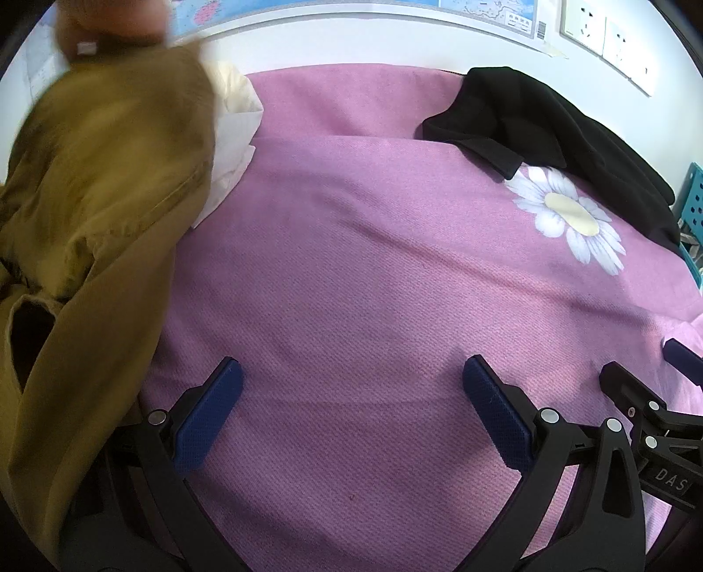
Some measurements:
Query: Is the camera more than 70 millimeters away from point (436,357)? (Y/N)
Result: Y
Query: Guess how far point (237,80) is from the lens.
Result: Looks like 219 millimeters.
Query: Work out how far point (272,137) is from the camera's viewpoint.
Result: Its depth is about 238 millimeters.
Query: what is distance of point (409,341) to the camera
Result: Approximately 122 millimeters.
